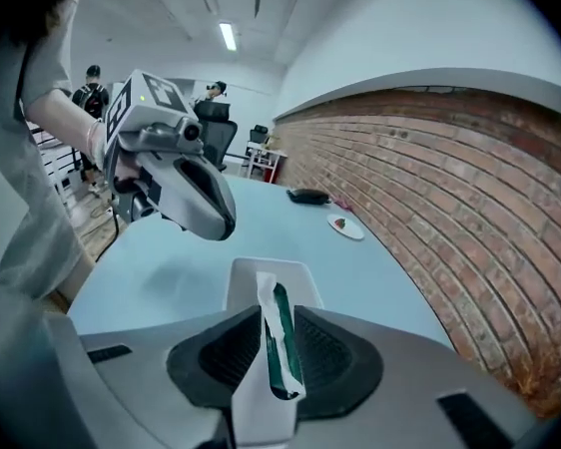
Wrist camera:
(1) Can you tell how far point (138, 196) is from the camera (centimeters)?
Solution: 12.5
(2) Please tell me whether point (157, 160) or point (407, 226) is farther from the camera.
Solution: point (407, 226)
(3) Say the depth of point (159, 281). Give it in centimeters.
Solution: 19.1
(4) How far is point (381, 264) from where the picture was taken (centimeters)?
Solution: 42.2
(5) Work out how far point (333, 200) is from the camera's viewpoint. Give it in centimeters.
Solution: 80.8
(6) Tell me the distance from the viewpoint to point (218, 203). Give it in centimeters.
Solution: 12.9
